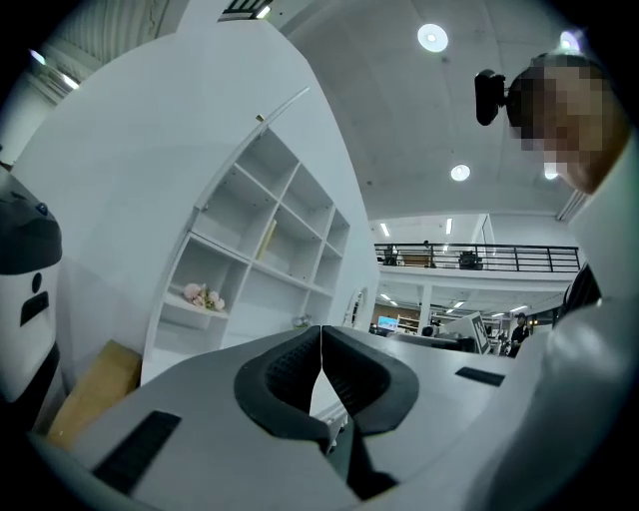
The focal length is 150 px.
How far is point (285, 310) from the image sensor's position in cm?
107.9

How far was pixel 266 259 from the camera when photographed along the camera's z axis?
0.949m

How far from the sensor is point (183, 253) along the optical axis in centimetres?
57.8

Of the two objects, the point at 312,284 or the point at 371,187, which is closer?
the point at 312,284

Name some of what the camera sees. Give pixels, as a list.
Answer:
- cabinet (269,239)

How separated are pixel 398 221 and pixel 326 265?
581.9cm

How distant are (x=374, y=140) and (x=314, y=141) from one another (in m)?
3.898

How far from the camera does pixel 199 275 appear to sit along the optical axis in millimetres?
637

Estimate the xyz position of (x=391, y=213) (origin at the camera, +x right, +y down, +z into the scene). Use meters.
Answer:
(2.890, -1.628, 5.490)

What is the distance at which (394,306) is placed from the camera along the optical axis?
6.423 m

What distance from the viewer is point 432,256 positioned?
3.804m

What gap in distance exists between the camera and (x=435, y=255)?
150.59 inches

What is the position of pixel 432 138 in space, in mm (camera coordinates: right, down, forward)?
(3247, -3306, 3027)

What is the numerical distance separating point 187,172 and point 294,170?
0.581m

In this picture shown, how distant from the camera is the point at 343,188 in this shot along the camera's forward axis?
170.7 centimetres

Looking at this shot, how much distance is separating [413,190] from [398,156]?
1.369 meters

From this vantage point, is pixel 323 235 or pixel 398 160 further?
pixel 398 160
